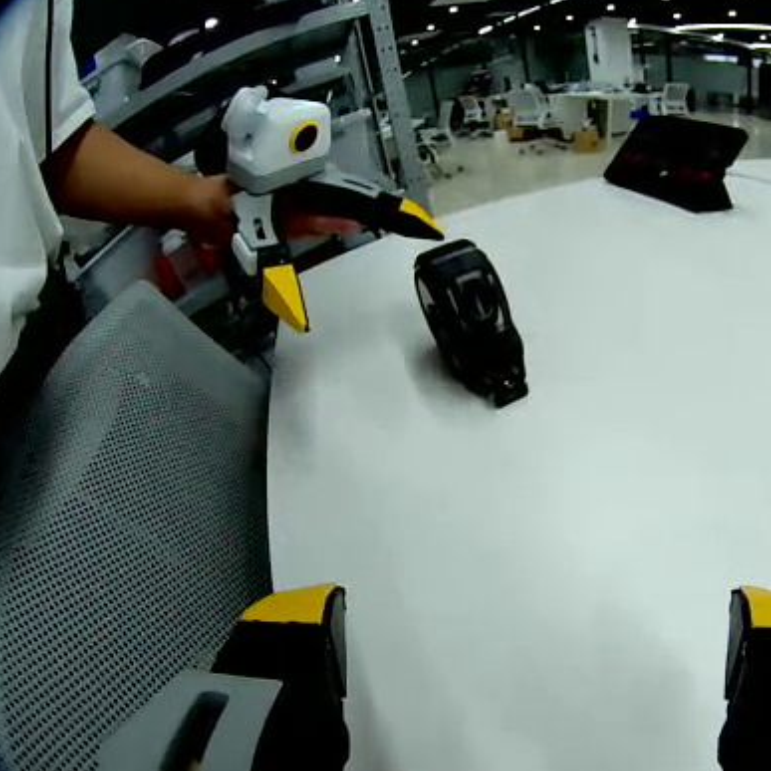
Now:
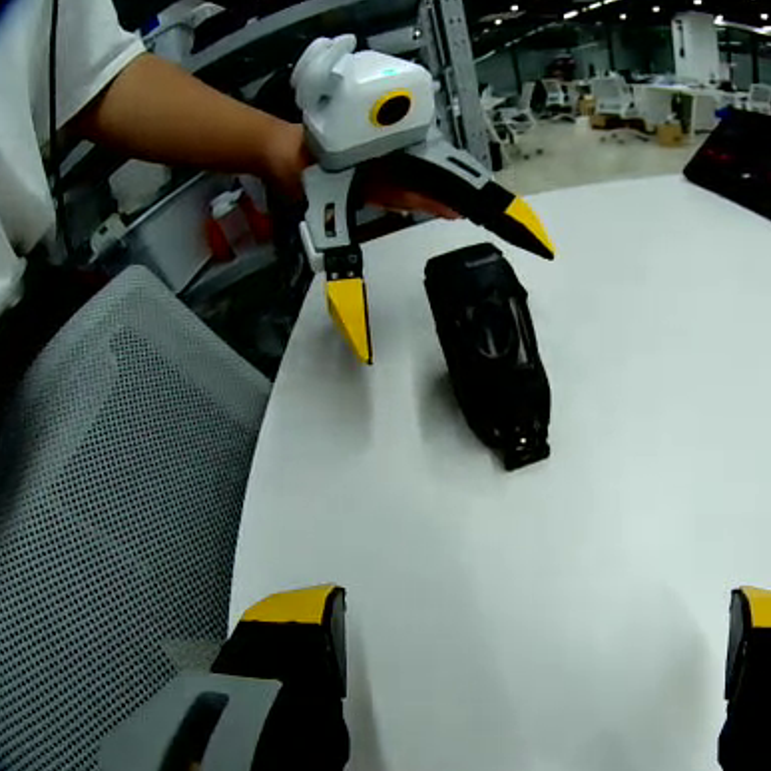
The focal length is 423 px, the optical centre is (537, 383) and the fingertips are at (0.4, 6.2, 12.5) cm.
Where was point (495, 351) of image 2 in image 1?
[483, 314]
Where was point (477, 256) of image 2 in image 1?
[452, 243]
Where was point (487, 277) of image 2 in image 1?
[469, 262]
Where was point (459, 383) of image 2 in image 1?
[448, 347]
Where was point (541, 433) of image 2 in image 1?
[520, 376]
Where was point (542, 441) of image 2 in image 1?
[522, 382]
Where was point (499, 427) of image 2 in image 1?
[487, 374]
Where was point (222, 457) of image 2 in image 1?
[234, 451]
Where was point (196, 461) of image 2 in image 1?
[211, 455]
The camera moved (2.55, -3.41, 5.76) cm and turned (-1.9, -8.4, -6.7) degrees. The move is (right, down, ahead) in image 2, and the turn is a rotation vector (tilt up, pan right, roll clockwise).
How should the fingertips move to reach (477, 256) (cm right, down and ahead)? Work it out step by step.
Match in image 1: (452, 243)
Lens distortion: small
Without the rotation = (452, 243) rotated by (1.9, 8.4, 6.7) degrees = (532, 224)
Disparity in x = 532 - 477 = 55 px
Pixels from centre = 532 - 537 = -5 px
Depth = (focal length × move right - pixels from centre × move ahead) / disparity = (423 × 2.55 - (-5) × 5.76) / 55 = (1078.65 - (-28.8)) / 55 = 1107.45 / 55 = 20.1 cm
Right of the camera ≈ -3.0 cm
Down from the camera ≈ -6.3 cm
From the fingertips = (right, down, depth) - fingertips = (-3.0, -6.3, 20.1) - (0.4, 6.2, 12.5) = (-3.4, -12.5, 7.6) cm
Would the fingertips close on that exact spot? no
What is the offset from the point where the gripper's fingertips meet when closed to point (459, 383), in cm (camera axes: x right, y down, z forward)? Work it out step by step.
Match in image 1: (448, 347)
Lens distortion: small
Without the rotation = (448, 347) rotated by (1.9, 8.4, 6.7) degrees = (516, 327)
Disparity in x = 516 - 459 = 57 px
Pixels from centre = 516 - 537 = -21 px
Depth = (focal length × move right - pixels from centre × move ahead) / disparity = (423 × 2.55 - (-21) × 5.76) / 57 = (1078.65 - (-120.96)) / 57 = 1199.61 / 57 = 21.0 cm
Right of the camera = (x - centre x) × depth / focal length = (459 - 537) × 21.0 / 423 = -3.9 cm
Down from the camera = (y - centre y) × depth / focal length = (383 - 383) × 21.0 / 423 = 0.0 cm
From the fingertips = (right, down, depth) - fingertips = (-3.9, 0.0, 21.0) - (0.4, 6.2, 12.5) = (-4.3, -6.2, 8.5) cm
Would the fingertips close on that exact spot? no
